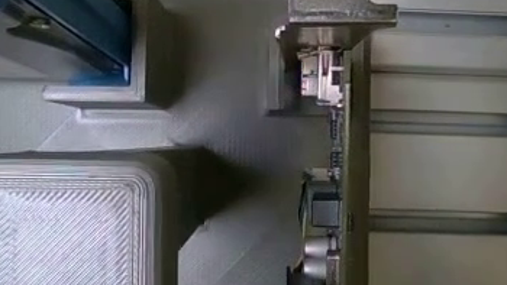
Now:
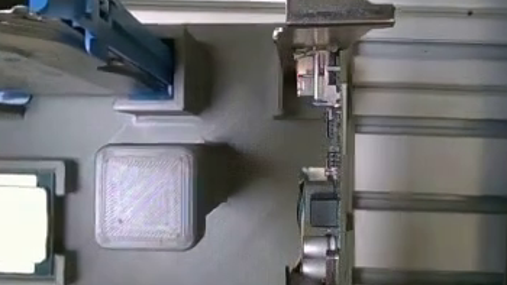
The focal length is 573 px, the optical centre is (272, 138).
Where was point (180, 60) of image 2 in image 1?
[140, 31]
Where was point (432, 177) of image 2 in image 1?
[464, 188]
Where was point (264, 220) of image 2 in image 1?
[249, 247]
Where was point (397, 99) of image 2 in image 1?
[419, 88]
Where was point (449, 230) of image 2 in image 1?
[486, 257]
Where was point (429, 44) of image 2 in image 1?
[459, 18]
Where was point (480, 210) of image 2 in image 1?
out of view
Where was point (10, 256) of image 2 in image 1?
out of view
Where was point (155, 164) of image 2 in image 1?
[82, 189]
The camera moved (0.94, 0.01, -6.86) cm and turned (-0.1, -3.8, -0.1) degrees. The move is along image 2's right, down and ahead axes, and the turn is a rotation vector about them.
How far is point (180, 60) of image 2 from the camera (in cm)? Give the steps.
In image 1: (140, 31)
Lens distortion: small
Corrected for the turn = (140, 31) rotated by (0.1, 3.8, 0.1) degrees = (180, 31)
Disparity in y = 31 - 60 = -29 px
Pixels from centre = 31 - 138 = -107 px
Depth = (focal length · move down - pixels from centre · move ahead) / disparity = (573 · 0.01 - (-107) · (-6.86)) / (-29) = (5.73 - 734.02) / (-29) = -728.29 / (-29) = 25.1 cm
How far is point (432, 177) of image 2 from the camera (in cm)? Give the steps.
In image 1: (464, 188)
Lens distortion: small
Corrected for the turn = (464, 188) rotated by (0.1, 3.8, 0.1) degrees = (507, 189)
Disparity in x = 507 - 432 = 75 px
Pixels from centre = 507 - 272 = 235 px
Depth = (focal length · move right - pixels from centre · move ahead) / disparity = (573 · 0.94 - 235 · (-6.86)) / 75 = (538.62 - (-1612.1)) / 75 = 2150.72 / 75 = 28.7 cm
